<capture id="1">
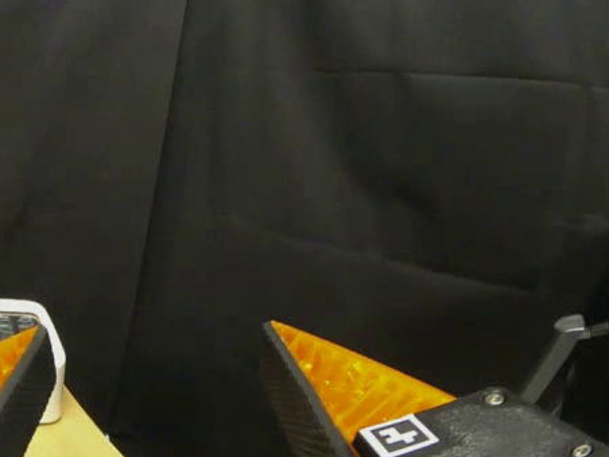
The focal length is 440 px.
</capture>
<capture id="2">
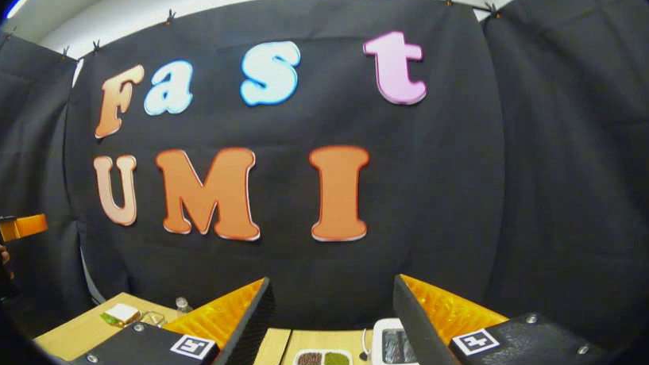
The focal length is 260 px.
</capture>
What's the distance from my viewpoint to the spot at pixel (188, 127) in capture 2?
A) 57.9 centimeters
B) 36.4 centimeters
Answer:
A
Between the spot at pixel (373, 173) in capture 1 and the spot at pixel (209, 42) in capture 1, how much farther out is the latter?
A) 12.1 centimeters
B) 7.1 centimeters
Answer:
A
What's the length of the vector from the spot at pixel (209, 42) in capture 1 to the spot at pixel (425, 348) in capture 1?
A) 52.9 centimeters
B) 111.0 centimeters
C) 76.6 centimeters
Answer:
C
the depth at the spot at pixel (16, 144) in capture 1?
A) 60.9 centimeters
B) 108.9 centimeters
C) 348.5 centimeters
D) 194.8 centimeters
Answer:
A
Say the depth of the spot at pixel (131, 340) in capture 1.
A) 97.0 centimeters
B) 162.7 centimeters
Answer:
A
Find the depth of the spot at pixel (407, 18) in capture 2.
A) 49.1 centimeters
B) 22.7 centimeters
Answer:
A
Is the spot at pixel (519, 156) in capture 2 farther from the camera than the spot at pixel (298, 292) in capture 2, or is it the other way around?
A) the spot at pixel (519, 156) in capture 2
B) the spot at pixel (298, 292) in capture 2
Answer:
B
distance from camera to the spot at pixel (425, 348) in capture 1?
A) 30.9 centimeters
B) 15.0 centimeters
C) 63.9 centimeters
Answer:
C
